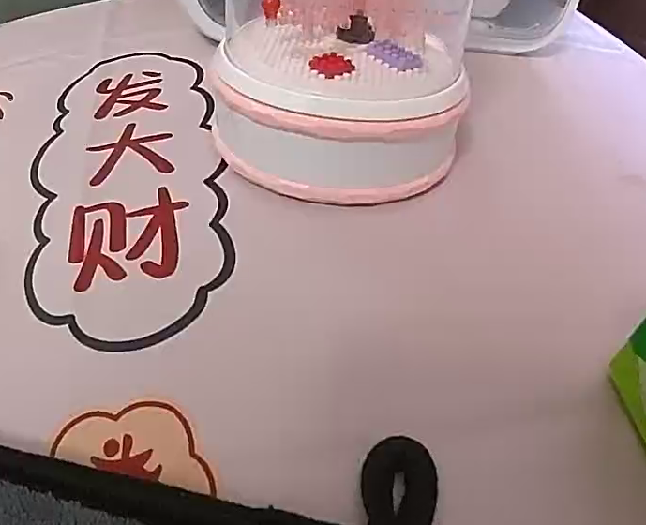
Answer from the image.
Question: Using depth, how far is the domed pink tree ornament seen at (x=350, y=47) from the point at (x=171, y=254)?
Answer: 10 centimeters

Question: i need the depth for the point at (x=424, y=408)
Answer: 16 centimeters

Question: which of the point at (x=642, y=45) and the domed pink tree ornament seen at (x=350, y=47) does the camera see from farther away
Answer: the point at (x=642, y=45)

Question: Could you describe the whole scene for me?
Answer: A pale pink covering printed with red Chinese characters inside a cloud-shaped black outline is spread over a flat surface, with a round white and pink ornament under a clear cover standing near the top. Behind it is part of a clear plastic container, and a bit of something green pokes in from the right. Along the bottom edge there is a dark grey fabric item with black trim and a black loop.

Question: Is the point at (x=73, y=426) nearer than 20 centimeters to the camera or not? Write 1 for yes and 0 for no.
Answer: 1

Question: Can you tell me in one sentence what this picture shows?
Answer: A clear-domed ornament with a white and pink round base stands on a pale pink tabletop covering printed with red Chinese characters.

